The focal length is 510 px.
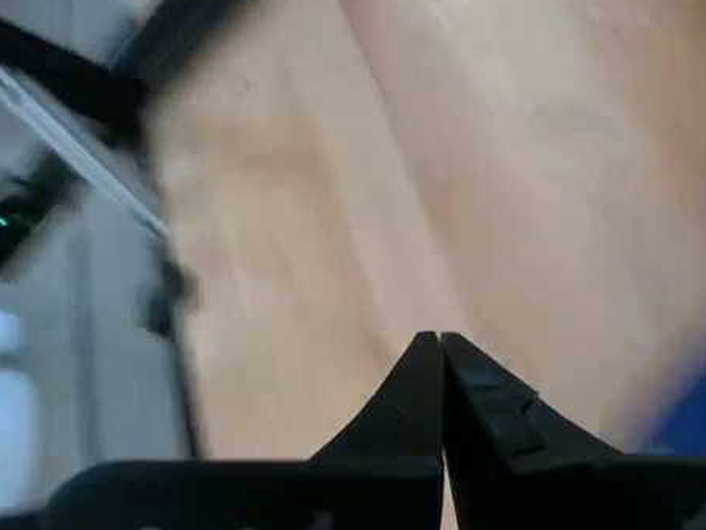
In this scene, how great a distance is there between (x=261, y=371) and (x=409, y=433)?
0.757 ft

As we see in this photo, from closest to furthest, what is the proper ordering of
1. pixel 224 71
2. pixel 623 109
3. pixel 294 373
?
1. pixel 623 109
2. pixel 294 373
3. pixel 224 71

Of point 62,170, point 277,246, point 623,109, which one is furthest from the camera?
point 62,170

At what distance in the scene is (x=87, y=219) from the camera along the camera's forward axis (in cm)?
42.9

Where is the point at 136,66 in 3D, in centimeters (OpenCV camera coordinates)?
(-16.5, -15.2, 40.3)

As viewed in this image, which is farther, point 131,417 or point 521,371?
point 131,417

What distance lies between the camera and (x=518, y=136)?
0.688ft

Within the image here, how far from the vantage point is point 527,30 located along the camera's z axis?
8.41 inches

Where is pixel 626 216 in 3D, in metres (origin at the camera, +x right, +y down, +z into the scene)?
(0.100, -0.018, 0.178)

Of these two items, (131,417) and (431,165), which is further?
(131,417)

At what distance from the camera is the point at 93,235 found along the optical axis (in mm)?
420

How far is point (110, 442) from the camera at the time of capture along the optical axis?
1.213 feet

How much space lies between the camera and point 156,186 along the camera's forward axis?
37.8cm

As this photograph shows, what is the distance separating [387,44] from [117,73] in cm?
25.0

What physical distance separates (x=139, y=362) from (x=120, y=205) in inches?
4.64

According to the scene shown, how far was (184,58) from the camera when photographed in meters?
0.379

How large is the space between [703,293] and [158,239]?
0.326m

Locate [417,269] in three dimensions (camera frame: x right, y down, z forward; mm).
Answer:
(30, 2, 231)

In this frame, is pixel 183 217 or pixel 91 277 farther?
pixel 91 277

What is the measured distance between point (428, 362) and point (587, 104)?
0.154 m

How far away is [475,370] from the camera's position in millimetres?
84

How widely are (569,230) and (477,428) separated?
0.141 meters

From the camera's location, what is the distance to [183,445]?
31.7cm
